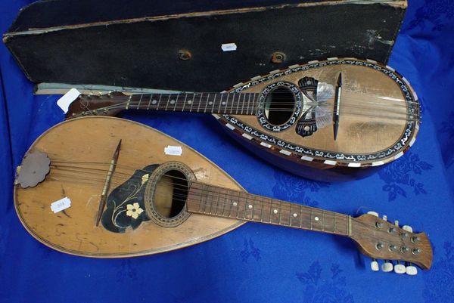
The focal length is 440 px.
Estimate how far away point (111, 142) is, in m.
0.68
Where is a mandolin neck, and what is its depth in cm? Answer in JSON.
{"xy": [168, 103], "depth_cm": 71.9}
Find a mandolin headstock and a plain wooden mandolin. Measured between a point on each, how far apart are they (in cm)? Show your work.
Mandolin headstock: at (390, 242), depth ≈ 61.0 cm
Plain wooden mandolin: at (163, 199), depth ≈ 68.9 cm
Offset across the image ≈ 32.8 cm
Depth offset = 68.9 − 61.0 = 7.9 cm
Distance = √(offset across the image² + depth offset²) = √(32.8² + 7.9²) = 33.7 cm
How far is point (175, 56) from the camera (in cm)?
72.7
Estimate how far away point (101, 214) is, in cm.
63.7
